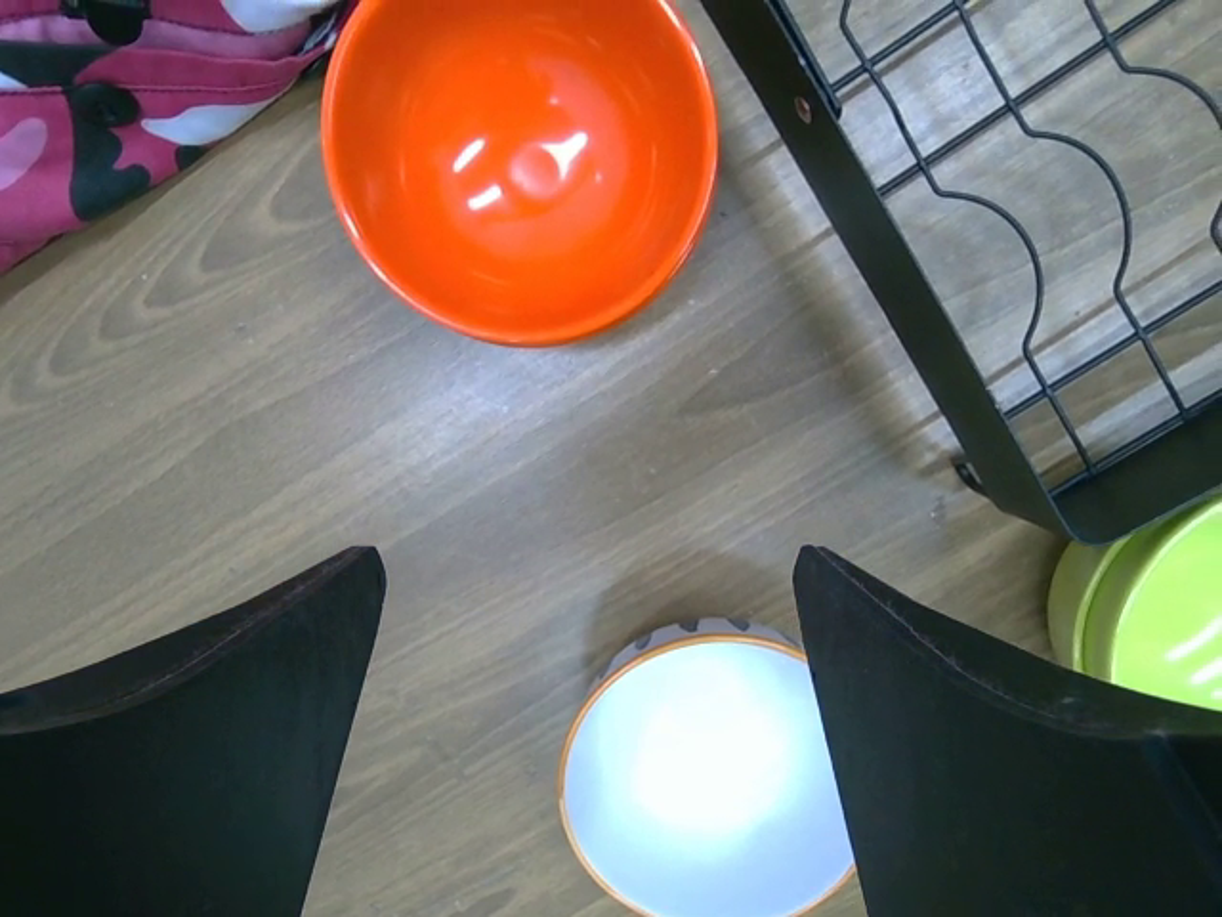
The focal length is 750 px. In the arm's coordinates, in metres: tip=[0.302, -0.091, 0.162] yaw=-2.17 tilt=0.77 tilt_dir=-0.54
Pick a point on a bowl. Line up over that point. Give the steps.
Bowl: pixel (520, 151)
Going straight down, the gripper lands at: (619, 476)
Offset right in the image ≈ -0.029 m
Offset up in the image ≈ 0.110 m
Image right, in the arm's axes = (cos(yaw), sin(yaw)) = (cos(-2.17), sin(-2.17)) = (-0.564, -0.826)
Image up, in the arm's axes = (-sin(yaw), cos(yaw)) = (0.826, -0.564)
Move = offset right · image right + offset up · image up = -0.029 · (-0.564, -0.826) + 0.110 · (0.826, -0.564) = (0.107, -0.038) m
New position = tip + move = (0.302, -0.091) + (0.107, -0.038) = (0.409, -0.129) m
Distance to move = √(0.107² + (-0.038)²) = 0.114 m
Lined up before moving (within 0.02 m)? 0.114 ≥ 0.02, so no
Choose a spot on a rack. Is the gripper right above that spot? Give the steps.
Rack: pixel (1121, 482)
Going straight down, the gripper lands at: (619, 476)
Offset right in the image ≈ 0.168 m
Offset up in the image ≈ 0.004 m
Image right, in the arm's axes = (cos(yaw), sin(yaw)) = (cos(-2.17), sin(-2.17)) = (-0.564, -0.826)
Image up, in the arm's axes = (-sin(yaw), cos(yaw)) = (0.826, -0.564)
Move = offset right · image right + offset up · image up = 0.168 · (-0.564, -0.826) + 0.004 · (0.826, -0.564) = (-0.091, -0.141) m
New position = tip + move = (0.302, -0.091) + (-0.091, -0.141) = (0.211, -0.232) m
Distance to move = √((-0.091)² + (-0.141)²) = 0.168 m
Lined up (within 0.02 m)? 0.168 ≥ 0.02, so no
